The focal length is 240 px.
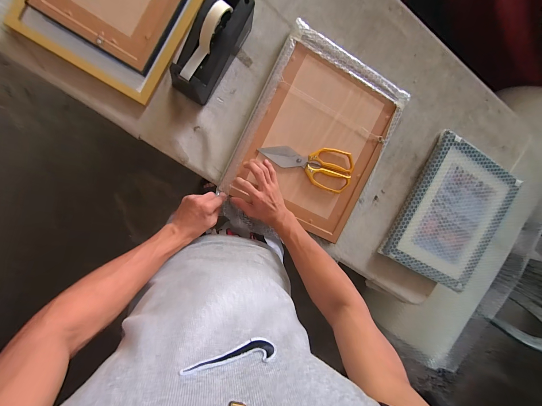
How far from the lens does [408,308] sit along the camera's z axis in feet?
2.826

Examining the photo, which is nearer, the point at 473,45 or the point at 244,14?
the point at 244,14

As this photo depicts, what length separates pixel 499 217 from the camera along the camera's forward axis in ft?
2.245

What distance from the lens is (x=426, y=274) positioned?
2.157ft

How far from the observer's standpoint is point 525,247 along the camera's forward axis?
88.4 cm

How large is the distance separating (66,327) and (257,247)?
12.45 inches

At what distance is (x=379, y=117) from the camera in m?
0.581

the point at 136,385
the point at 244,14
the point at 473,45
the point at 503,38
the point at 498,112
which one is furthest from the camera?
the point at 473,45

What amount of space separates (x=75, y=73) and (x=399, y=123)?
2.408 feet

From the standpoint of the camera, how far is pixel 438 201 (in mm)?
628

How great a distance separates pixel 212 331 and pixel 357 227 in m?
0.486

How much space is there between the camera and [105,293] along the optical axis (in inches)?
12.97

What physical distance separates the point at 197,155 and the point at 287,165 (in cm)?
20.6

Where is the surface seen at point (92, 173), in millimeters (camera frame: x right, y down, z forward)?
(-983, -164, 1303)

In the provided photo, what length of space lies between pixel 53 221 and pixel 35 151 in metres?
0.481

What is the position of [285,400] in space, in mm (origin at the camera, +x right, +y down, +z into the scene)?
(11, 141, 169)

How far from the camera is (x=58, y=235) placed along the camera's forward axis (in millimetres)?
1500

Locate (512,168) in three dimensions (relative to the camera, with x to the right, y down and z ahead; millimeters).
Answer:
(720, -102, 708)

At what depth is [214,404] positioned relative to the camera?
0.162 m

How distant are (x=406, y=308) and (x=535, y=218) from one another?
0.572 m

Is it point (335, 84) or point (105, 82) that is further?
point (335, 84)

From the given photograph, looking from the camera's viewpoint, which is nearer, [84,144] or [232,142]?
[232,142]

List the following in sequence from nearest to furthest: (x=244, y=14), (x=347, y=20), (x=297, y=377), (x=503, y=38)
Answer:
(x=297, y=377) → (x=244, y=14) → (x=347, y=20) → (x=503, y=38)
